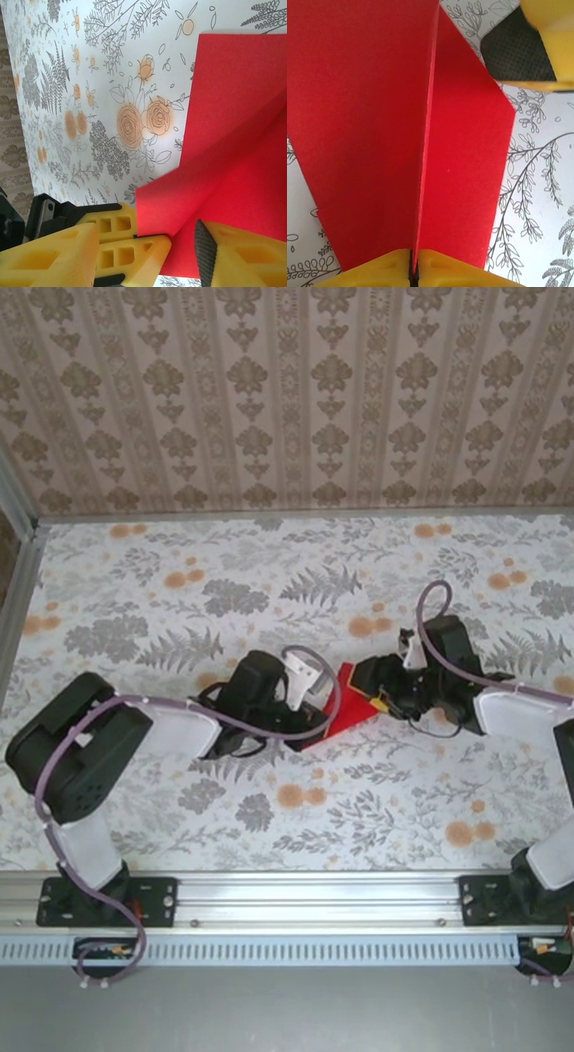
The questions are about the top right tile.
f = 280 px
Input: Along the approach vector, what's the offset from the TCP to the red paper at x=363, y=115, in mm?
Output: Looks like 51 millimeters.
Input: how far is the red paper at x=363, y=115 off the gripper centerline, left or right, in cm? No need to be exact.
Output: Something like 2 centimeters left.
